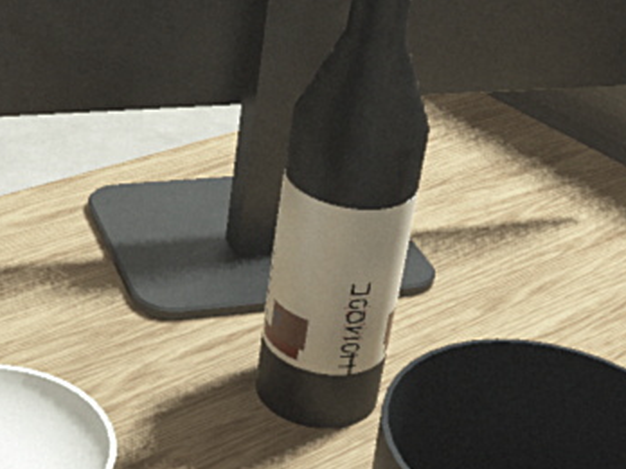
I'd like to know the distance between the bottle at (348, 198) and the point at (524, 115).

Roughly 54.1 cm

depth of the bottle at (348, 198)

Roughly 75.6 cm

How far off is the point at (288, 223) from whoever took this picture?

Roughly 78.5 cm

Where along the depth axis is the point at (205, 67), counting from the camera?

Roughly 91.4 cm

